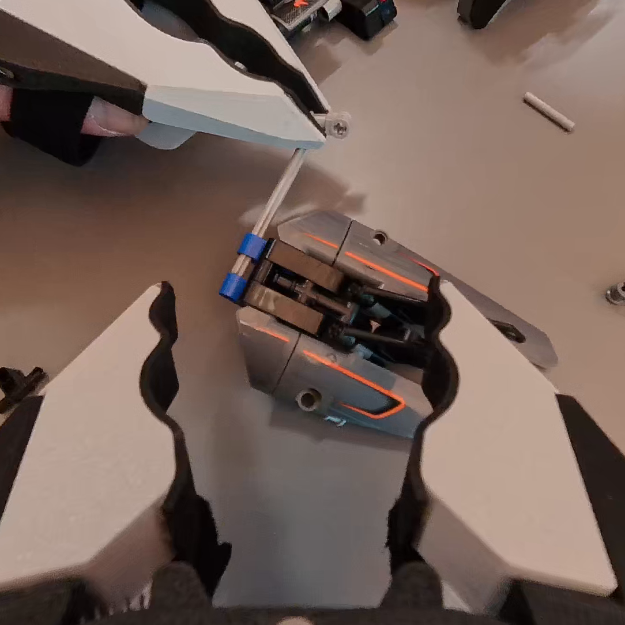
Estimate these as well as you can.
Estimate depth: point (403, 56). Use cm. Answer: 21.4 centimetres.
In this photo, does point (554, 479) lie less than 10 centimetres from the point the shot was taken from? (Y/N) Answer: Y.
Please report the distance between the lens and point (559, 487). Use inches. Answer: 2.8 inches.
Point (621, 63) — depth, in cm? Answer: 19.7 centimetres.
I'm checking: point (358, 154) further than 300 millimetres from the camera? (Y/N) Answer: N.
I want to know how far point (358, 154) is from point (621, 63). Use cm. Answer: 11.2 centimetres.
